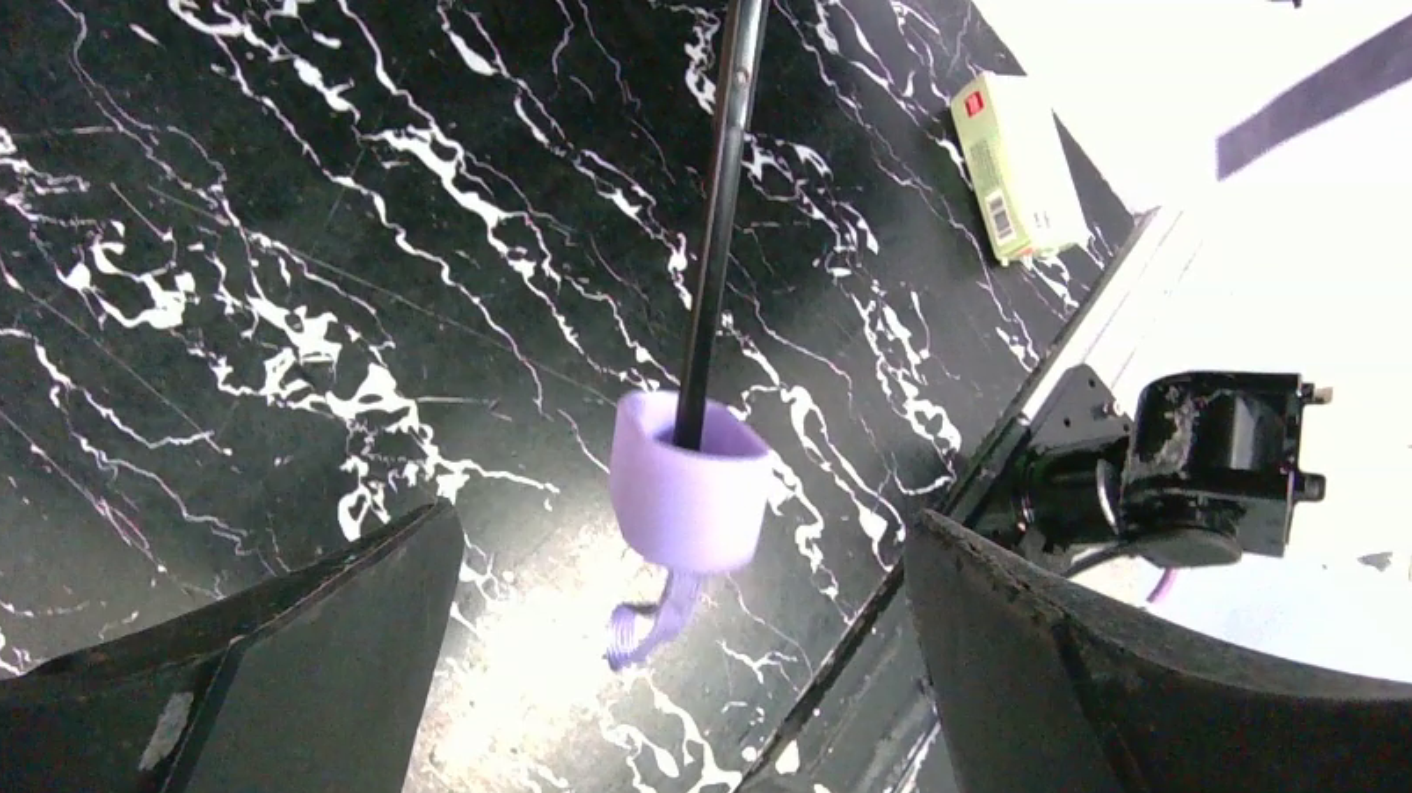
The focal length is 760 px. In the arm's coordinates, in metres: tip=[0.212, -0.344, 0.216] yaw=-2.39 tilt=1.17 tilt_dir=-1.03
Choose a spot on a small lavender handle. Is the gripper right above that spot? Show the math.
Small lavender handle: pixel (690, 479)
Going straight down, the gripper lands at: (676, 519)
Offset right in the image ≈ -0.003 m
Offset up in the image ≈ 0.006 m
Image right, in the arm's axes = (cos(yaw), sin(yaw)) = (cos(-2.39), sin(-2.39)) = (-0.731, -0.683)
Image up, in the arm's axes = (-sin(yaw), cos(yaw)) = (0.683, -0.731)
Move = offset right × image right + offset up × image up = -0.003 × (-0.731, -0.683) + 0.006 × (0.683, -0.731) = (0.006, -0.002) m
Goal = tip + move = (0.212, -0.344) + (0.006, -0.002) = (0.218, -0.346) m
Length of the move = √(0.006² + (-0.002)²) = 0.006 m
Lined up (within 0.02 m)? 0.006 < 0.02, so yes
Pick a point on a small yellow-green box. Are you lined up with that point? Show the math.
Small yellow-green box: pixel (1017, 162)
Going straight down, the gripper lands at: (676, 519)
Offset right in the image ≈ 0.303 m
Offset up in the image ≈ 0.254 m
Image right, in the arm's axes = (cos(yaw), sin(yaw)) = (cos(-2.39), sin(-2.39)) = (-0.731, -0.683)
Image up, in the arm's axes = (-sin(yaw), cos(yaw)) = (0.683, -0.731)
Move = offset right × image right + offset up × image up = 0.303 × (-0.731, -0.683) + 0.254 × (0.683, -0.731) = (-0.048, -0.393) m
Goal = tip + move = (0.212, -0.344) + (-0.048, -0.393) = (0.164, -0.737) m
Length of the move = √((-0.048)² + (-0.393)²) = 0.396 m
Lined up (within 0.02 m)? 0.396 ≥ 0.02, so no
